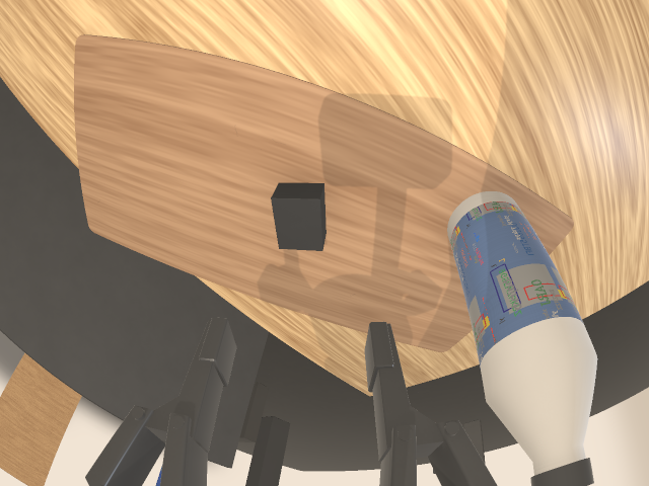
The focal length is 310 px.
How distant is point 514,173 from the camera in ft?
0.642

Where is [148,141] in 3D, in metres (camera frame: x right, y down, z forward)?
(-0.143, -0.083, 0.213)

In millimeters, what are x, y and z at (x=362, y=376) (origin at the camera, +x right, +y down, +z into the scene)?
(54, 189, 406)

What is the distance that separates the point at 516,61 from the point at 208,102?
0.210 meters

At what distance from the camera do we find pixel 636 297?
1103mm

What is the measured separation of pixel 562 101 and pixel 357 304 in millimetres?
256

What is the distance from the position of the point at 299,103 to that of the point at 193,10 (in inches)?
3.98

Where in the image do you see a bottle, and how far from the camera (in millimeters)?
(525, 336), 117 millimeters

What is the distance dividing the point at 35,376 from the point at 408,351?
2057 mm

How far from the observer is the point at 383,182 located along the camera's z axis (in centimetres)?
21.6

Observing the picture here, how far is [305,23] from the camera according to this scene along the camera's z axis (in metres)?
0.154

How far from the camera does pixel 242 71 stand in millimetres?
175

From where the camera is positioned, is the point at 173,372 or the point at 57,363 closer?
the point at 57,363

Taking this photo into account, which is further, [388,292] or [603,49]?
[388,292]

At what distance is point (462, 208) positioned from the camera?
212 millimetres

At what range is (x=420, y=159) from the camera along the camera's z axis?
200mm

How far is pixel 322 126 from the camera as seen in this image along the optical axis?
0.195 m

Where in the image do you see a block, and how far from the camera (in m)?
[299,216], 0.215 m

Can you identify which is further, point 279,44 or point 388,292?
point 388,292
